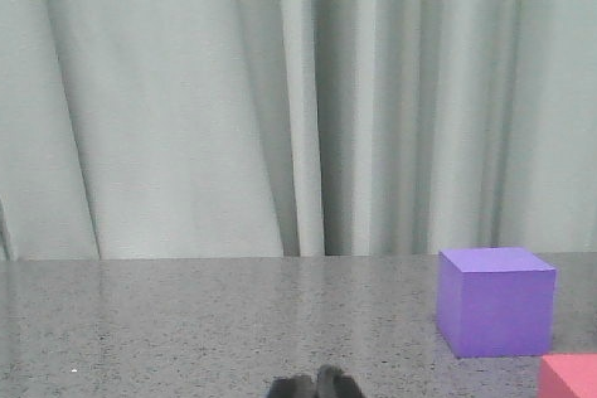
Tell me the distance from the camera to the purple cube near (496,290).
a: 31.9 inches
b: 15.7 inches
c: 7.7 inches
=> b
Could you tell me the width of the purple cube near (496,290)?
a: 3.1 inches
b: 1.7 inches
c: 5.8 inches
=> a
